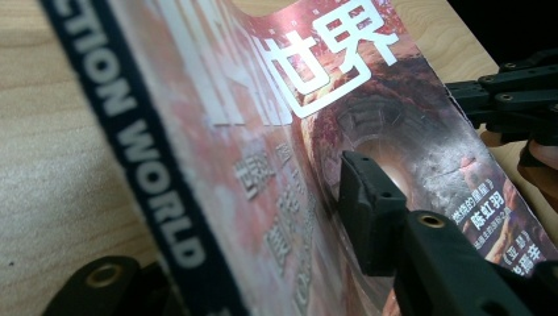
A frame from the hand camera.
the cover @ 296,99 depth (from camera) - 12.8 cm
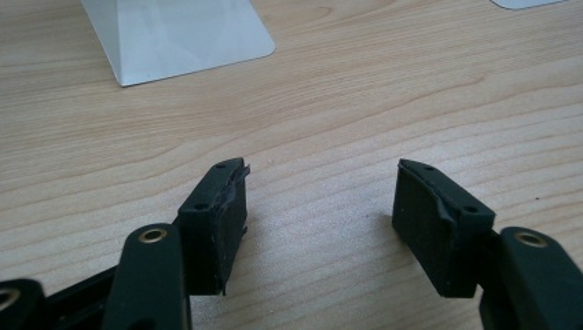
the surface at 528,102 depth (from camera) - 14.4 cm
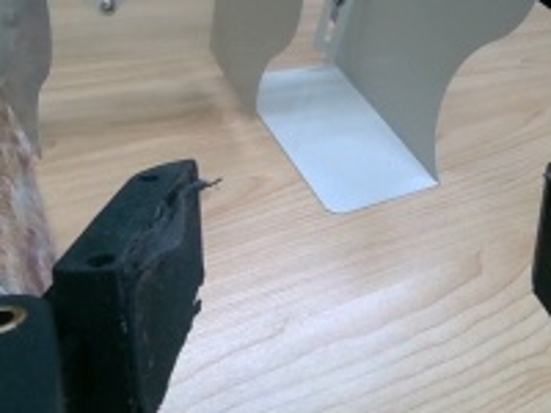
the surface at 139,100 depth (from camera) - 38.2 cm
